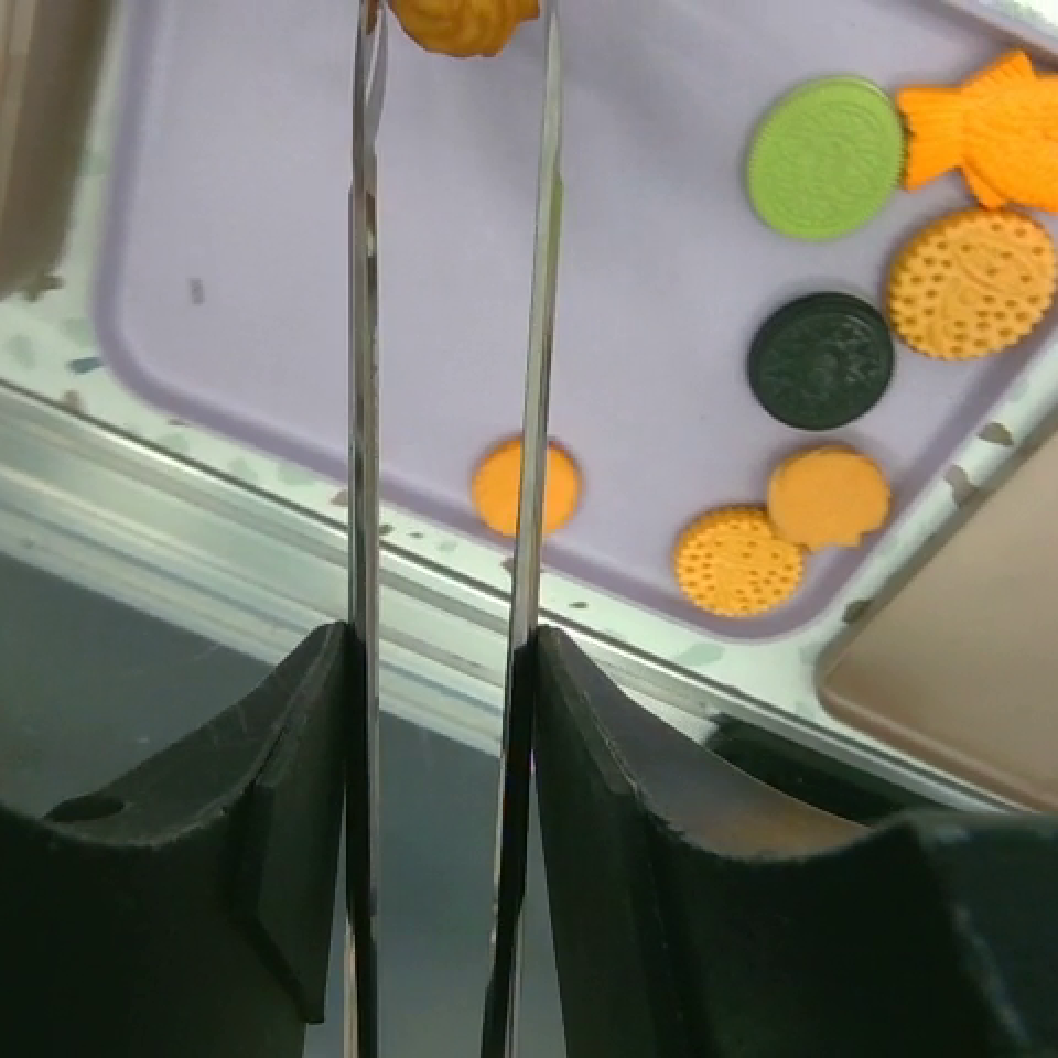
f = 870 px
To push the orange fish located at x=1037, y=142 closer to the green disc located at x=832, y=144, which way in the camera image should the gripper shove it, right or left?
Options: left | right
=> left
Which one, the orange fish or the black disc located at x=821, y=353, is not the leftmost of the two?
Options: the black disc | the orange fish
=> the orange fish
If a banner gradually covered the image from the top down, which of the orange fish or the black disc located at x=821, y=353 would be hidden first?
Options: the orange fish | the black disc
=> the orange fish
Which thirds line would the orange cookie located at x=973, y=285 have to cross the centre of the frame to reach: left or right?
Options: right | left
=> left
